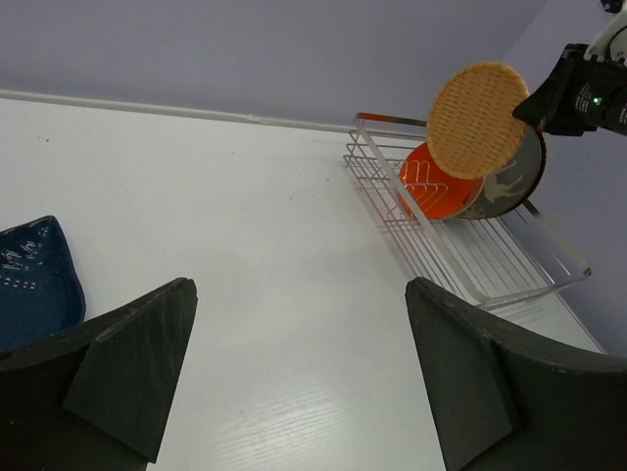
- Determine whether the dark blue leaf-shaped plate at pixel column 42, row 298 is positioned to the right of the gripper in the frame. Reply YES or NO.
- NO
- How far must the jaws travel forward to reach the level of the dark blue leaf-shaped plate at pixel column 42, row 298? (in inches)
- The dark blue leaf-shaped plate at pixel column 42, row 298: 4.4 in.
